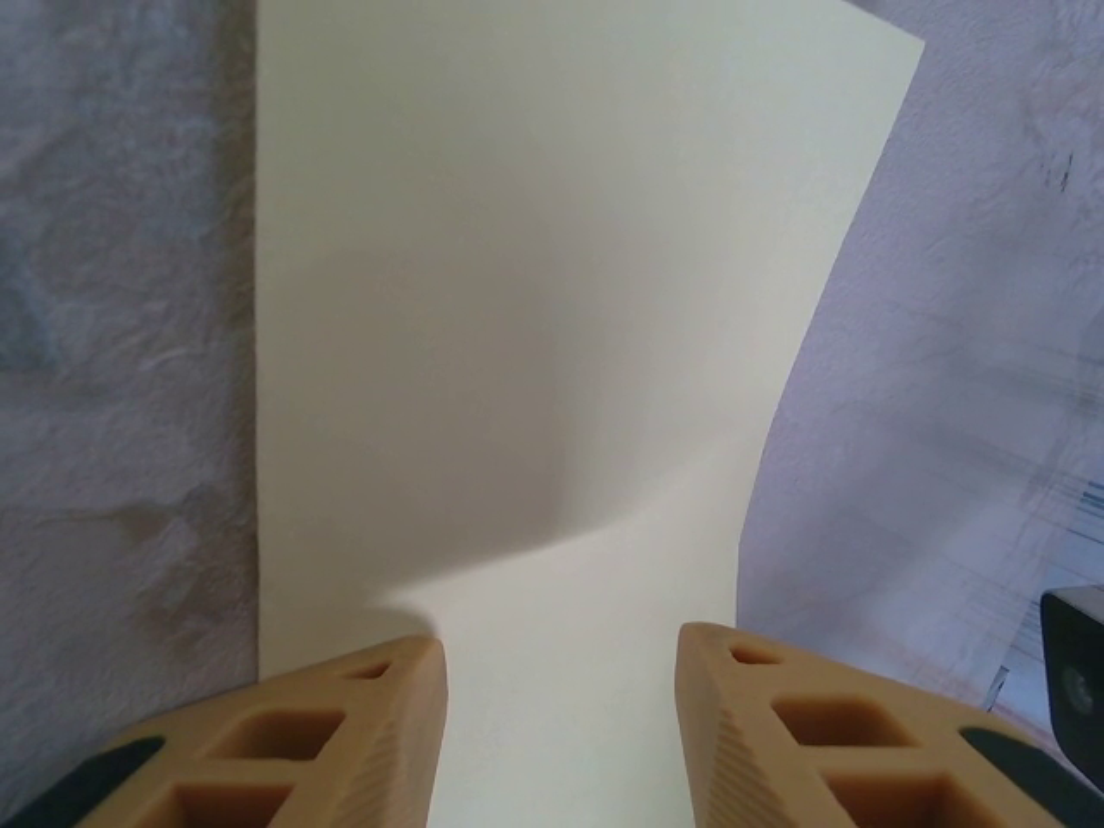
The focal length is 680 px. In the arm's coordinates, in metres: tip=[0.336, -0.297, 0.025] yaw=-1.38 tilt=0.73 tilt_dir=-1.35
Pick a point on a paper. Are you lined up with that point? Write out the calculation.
Paper: at (554, 223)
Where the gripper would land, going straight down: (506, 617)
Gap right in the image: about 0.007 m
Gap up in the image: about 0.058 m
Image right, in the arm's axes = (cos(yaw), sin(yaw)) = (cos(-1.38), sin(-1.38)) = (0.190, -0.982)
Image up, in the arm's axes = (-sin(yaw), cos(yaw)) = (0.982, 0.190)
Move = gap right * image right + gap up * image up = 0.007 * (0.190, -0.982) + 0.058 * (0.982, 0.190) = (0.058, 0.004) m
Target = tip + move = (0.336, -0.297) + (0.058, 0.004) = (0.394, -0.293) m
Length of the move = sqrt(0.058^2 + 0.004^2) = 0.058 m
Lined up (within 0.02 m)? 0.058 >= 0.02, so no
